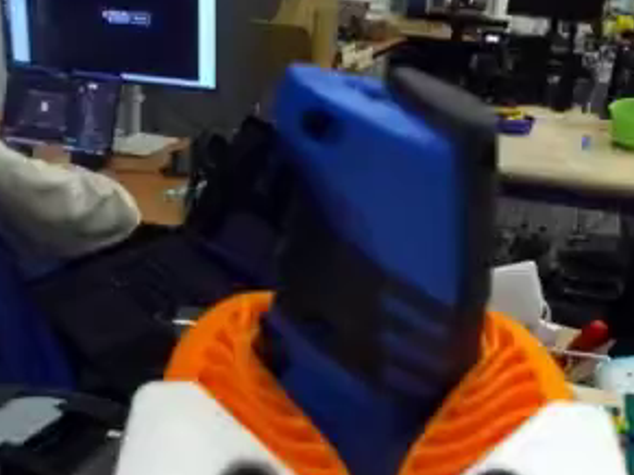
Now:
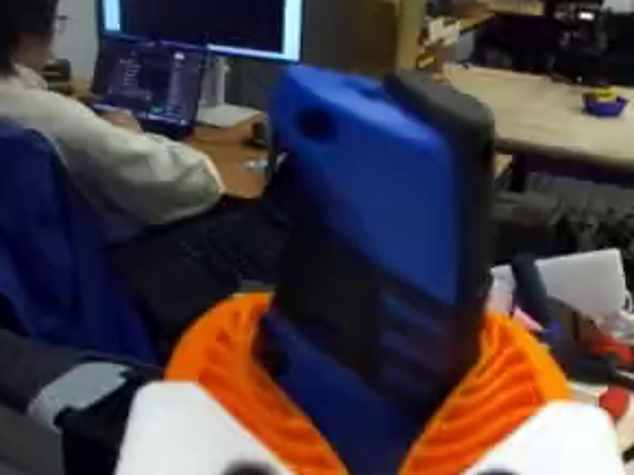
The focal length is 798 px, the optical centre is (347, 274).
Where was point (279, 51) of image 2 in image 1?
[195, 78]
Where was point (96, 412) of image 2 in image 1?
[34, 447]
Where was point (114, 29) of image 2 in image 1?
[23, 60]
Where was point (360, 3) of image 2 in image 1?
[273, 29]
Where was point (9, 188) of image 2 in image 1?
out of view
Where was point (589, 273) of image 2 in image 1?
[507, 285]
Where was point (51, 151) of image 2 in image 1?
out of view
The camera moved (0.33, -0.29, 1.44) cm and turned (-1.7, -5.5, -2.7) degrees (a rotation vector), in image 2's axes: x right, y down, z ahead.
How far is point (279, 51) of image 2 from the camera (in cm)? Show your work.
In image 1: (195, 78)
Lens distortion: small
Corrected for the turn = (195, 78) rotated by (1.7, 5.5, 2.7) degrees = (282, 50)
Parallax in x = 282 - 279 = 3 px, too small to triangulate
Depth by eye ≈ 184.1 cm
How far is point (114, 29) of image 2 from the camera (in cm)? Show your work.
In image 1: (23, 60)
Lens distortion: small
Corrected for the turn = (23, 60) rotated by (1.7, 5.5, 2.7) degrees = (117, 29)
Parallax in x = 117 - 114 = 3 px, too small to triangulate
Depth by eye ≈ 201.2 cm
